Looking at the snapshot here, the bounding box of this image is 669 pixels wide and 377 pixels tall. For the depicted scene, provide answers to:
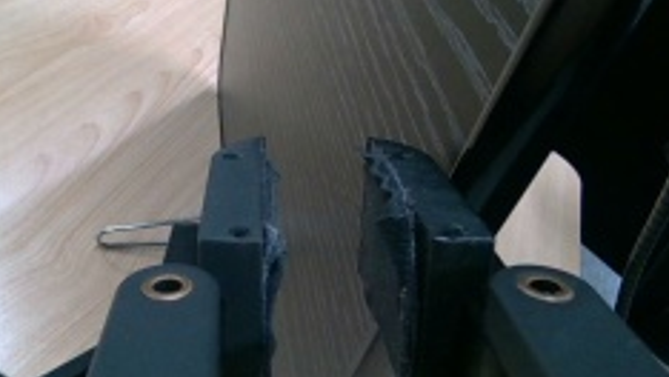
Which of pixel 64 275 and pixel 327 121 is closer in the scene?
pixel 327 121

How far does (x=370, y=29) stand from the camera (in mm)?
133

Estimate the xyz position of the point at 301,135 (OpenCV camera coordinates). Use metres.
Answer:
(-0.011, -0.017, 0.203)

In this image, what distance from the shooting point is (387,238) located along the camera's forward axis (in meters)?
0.087

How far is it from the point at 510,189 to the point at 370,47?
56 mm

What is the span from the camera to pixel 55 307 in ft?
0.875

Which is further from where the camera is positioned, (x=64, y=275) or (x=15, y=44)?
(x=15, y=44)

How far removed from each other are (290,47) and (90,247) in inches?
6.00

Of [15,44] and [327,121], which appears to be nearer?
[327,121]

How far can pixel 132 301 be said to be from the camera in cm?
6.9

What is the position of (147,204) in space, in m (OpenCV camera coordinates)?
(-0.104, 0.009, 0.335)

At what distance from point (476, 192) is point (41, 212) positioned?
0.864 ft

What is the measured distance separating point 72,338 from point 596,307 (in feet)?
0.798

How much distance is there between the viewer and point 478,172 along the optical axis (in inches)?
3.44

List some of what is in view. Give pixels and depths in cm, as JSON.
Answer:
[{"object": "small metal clip", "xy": [138, 227], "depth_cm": 31.7}]

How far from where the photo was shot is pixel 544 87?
0.246 ft

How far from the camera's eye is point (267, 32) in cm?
26.6

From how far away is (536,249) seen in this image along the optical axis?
1.729ft
